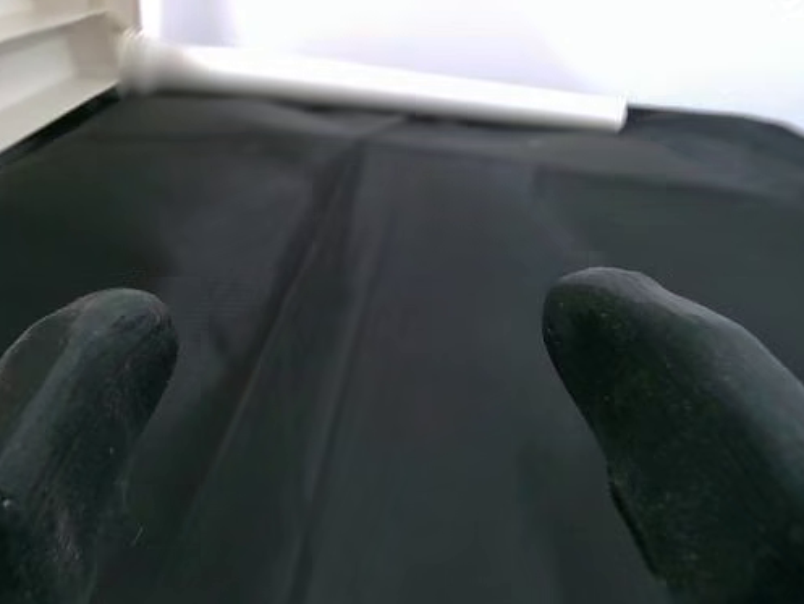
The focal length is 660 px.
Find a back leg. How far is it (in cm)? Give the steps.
Position in the image: (385, 88)
Endpoints: (121, 60), (623, 125)
Span in pixels = sqrt((623 - 121)**2 + (125 - 60)**2) = 506 px
Real span ~ 39.7 cm
Distance = focal length * real span / span in pixels = 660 * 39.7 / 506 = 51.8 cm
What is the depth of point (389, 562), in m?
0.126
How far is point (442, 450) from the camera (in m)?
0.156
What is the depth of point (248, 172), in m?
0.341
